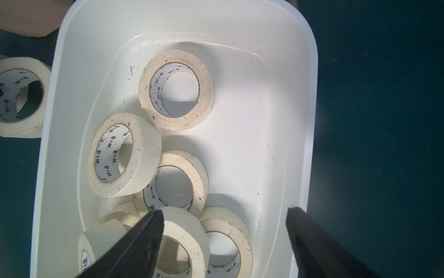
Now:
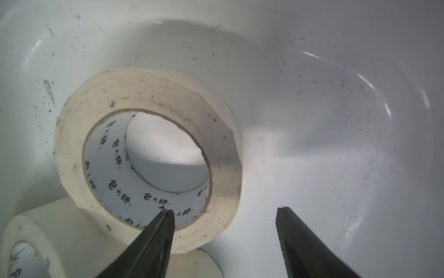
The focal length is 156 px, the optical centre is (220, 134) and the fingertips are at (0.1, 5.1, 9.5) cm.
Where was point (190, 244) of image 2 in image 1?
[190, 122]
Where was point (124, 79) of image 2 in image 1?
[171, 52]
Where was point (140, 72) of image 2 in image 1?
[176, 50]
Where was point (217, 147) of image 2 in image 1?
[201, 73]
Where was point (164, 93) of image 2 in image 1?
[184, 57]
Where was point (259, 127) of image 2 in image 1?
[222, 81]
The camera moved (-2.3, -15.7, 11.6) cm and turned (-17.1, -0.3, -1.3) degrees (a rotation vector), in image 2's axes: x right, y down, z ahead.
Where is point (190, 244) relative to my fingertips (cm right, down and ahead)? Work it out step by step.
Match in image 1: (190, 122)
Lens distortion: small
Without the rotation = (190, 122) rotated by (17.1, 0.3, 1.3) degrees = (190, 72)
Parallax in y = 72 - 244 = -172 px
Pixels from centre = 72 - 134 = -62 px
Depth = (focal length * move down - pixels from centre * move ahead) / parallax = (156 * (-15.7) - (-62) * 11.6) / (-172) = (-2449.2 - (-719.2)) / (-172) = -1730 / (-172) = 10.1 cm
Right of the camera: about -2.0 cm
Down from the camera: about 6.6 cm
Offset = (right, down, depth) - fingertips = (-2.0, 6.6, 10.1) - (0.1, 5.1, 9.5) = (-2.1, 1.5, 0.6) cm
Between the fingers? maybe
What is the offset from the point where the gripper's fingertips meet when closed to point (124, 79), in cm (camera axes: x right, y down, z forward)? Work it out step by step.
Match in image 1: (171, 52)
Lens distortion: small, but non-square pixels can throw off triangulation
Depth by eye: about 7.9 cm
Right of the camera: about -4.9 cm
Down from the camera: about -2.6 cm
Offset = (right, down, depth) - fingertips = (-4.9, -2.6, 7.9) - (0.1, 5.1, 9.5) = (-5.0, -7.7, -1.6) cm
Between the fingers? no
